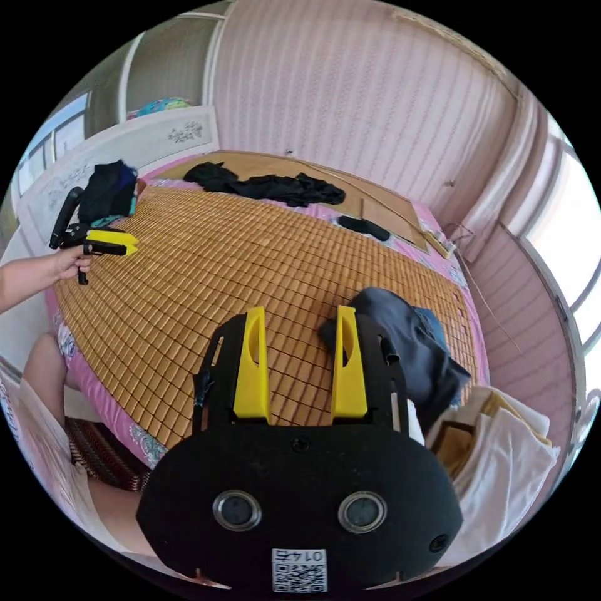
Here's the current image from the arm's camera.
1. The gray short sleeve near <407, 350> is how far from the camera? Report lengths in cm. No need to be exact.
I'd estimate 29 centimetres.
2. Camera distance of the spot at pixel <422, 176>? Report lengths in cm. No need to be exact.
Around 100 centimetres.
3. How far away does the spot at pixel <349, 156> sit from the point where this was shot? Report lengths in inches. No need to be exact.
It's 43 inches away.
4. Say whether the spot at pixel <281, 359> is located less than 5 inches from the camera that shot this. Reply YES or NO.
NO
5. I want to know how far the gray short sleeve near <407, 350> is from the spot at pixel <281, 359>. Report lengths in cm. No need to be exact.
It's about 24 centimetres.
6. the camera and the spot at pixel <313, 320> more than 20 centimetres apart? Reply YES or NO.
YES
